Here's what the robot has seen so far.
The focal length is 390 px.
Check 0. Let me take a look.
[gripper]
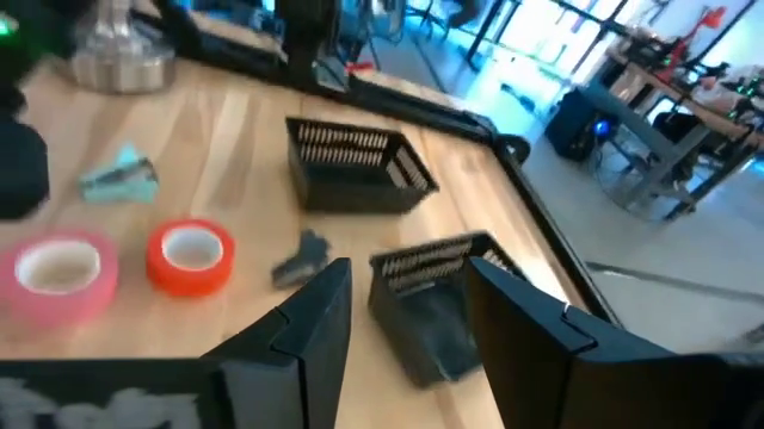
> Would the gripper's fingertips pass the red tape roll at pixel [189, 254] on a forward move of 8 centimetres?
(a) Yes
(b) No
(b) No
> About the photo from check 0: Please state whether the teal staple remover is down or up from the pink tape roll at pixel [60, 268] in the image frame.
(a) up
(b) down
(a) up
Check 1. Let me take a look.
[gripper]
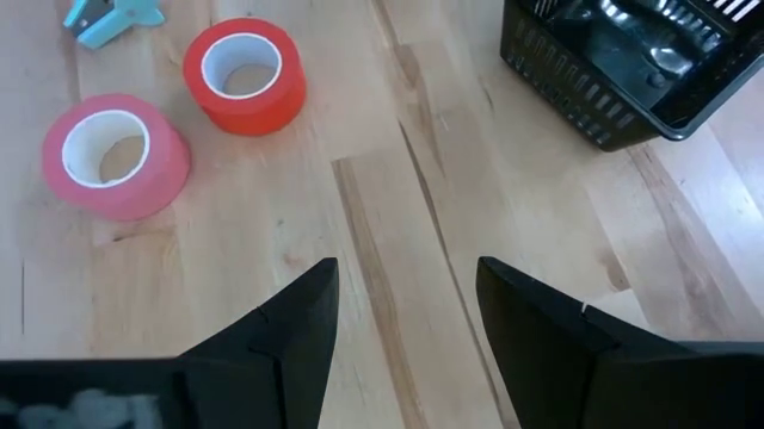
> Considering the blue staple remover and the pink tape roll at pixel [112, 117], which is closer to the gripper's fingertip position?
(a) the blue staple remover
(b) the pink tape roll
(b) the pink tape roll
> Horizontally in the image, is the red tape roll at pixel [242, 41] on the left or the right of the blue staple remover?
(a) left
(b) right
(b) right
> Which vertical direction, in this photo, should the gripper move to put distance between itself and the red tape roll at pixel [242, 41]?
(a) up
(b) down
(b) down
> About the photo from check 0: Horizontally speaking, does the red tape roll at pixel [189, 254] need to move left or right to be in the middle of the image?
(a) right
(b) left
(a) right
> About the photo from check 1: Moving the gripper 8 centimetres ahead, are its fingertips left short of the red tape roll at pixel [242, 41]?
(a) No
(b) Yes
(b) Yes
